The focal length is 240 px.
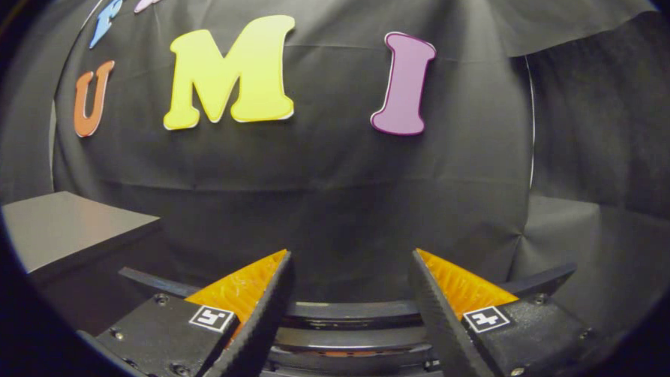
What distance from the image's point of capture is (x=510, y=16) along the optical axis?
0.34 metres

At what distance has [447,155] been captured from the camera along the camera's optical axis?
0.47m

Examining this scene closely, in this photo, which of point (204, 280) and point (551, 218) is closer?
point (551, 218)

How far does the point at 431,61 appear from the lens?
42.1 centimetres

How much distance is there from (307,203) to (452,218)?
0.32 metres

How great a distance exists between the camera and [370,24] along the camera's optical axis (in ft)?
1.28

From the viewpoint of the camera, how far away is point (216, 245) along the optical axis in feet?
1.76

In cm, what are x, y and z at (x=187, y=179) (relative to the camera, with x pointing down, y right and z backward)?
(-1.4, -35.3, -49.7)

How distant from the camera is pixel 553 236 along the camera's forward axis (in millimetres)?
385

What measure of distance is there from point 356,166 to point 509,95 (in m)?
0.43

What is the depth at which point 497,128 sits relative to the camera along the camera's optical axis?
1.457ft

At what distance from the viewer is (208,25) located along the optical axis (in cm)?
38.7

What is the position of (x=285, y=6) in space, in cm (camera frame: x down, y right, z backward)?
(-45.0, -12.5, -37.4)

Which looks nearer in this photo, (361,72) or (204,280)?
(361,72)

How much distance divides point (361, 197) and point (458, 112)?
29.7 cm

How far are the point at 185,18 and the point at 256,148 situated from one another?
0.49 meters

